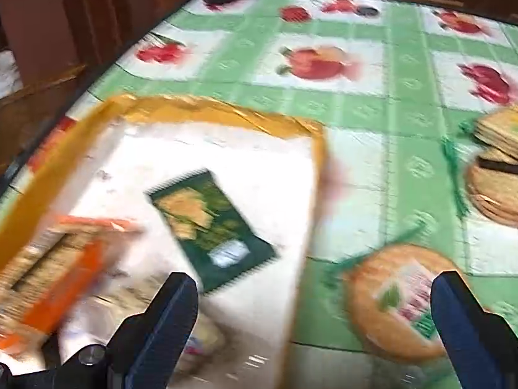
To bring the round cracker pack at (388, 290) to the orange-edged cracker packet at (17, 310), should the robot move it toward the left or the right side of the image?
left
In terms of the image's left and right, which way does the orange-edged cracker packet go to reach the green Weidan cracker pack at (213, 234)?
right
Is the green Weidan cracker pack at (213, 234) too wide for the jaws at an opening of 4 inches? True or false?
False.
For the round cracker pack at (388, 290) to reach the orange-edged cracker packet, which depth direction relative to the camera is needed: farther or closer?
closer
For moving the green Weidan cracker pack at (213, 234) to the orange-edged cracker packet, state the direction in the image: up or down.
down
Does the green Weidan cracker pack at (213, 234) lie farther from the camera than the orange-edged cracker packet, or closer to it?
farther
